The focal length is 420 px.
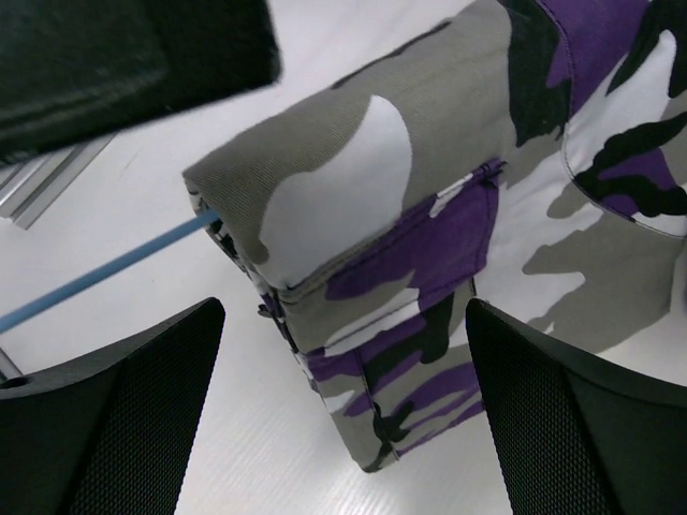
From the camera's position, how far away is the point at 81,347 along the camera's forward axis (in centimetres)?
37.8

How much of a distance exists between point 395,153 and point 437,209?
3.2 centimetres

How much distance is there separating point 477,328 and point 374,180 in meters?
0.061

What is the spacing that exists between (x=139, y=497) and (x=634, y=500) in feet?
0.327

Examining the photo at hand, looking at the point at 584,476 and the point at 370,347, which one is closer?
the point at 584,476

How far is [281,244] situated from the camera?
0.407 feet

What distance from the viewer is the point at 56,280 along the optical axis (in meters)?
0.411

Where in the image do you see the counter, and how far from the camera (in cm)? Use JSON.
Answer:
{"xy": [268, 461], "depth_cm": 31.6}

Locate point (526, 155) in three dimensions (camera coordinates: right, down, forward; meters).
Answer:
(0.074, -0.044, 0.173)

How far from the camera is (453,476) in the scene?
0.962 ft

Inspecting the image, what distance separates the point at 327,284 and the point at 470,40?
0.320ft

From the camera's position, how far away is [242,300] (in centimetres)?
37.5

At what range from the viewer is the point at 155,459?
0.336 feet

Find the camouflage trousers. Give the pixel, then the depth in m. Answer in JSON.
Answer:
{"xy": [429, 215], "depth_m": 0.153}

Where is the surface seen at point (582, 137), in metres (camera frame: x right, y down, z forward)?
(0.108, -0.057, 0.193)

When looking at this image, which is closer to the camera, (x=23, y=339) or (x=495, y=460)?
(x=495, y=460)

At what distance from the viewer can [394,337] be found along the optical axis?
0.647 feet

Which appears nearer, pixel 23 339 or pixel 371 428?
pixel 371 428

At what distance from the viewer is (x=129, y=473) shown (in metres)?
0.090
